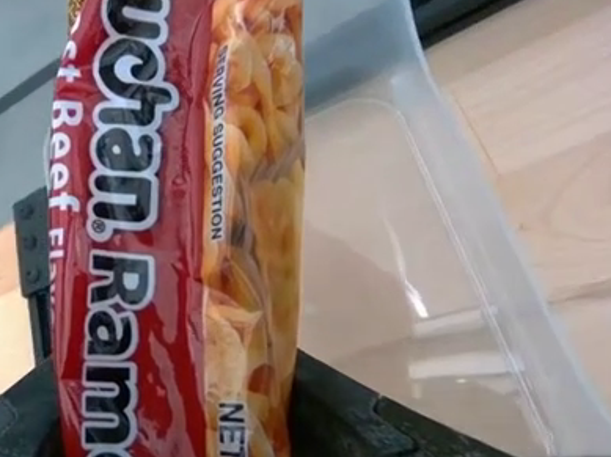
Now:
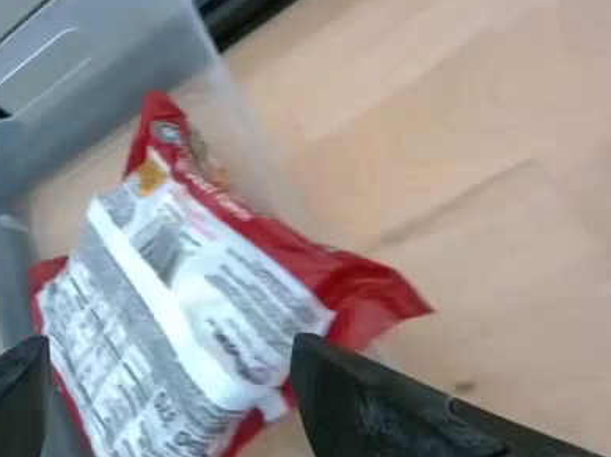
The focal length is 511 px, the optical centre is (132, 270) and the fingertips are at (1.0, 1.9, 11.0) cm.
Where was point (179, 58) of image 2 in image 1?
[367, 58]
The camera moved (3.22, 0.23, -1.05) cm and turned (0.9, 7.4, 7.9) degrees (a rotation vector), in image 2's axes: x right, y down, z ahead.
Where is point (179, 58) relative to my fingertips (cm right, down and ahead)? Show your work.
Same point in image 1: (367, 58)
Lens distortion: small
With the camera's turn undone = (367, 58) rotated by (-0.9, -7.4, -7.9) degrees = (262, 52)
Disparity in x = 262 − 179 = 83 px
Pixels from centre = 262 − 132 = 130 px
Depth = (focal length × move right − pixels from centre × move ahead) ÷ disparity = (511 × 3.22 − 130 × (-1.05)) ÷ 83 = (1645.42 − (-136.5)) ÷ 83 = 1781.92 ÷ 83 = 21.5 cm
Right of the camera = (x − centre x) × depth ÷ focal length = (179 − 132) × 21.5 ÷ 511 = 2.0 cm
Down from the camera = (y − centre y) × depth ÷ focal length = (58 − 270) × 21.5 ÷ 511 = -8.9 cm
Offset = (right, down, depth) − fingertips = (2.0, -8.9, 21.5) − (1.0, 1.9, 11.0) = (1.0, -10.8, 10.5) cm
Would the fingertips close on that exact spot? no
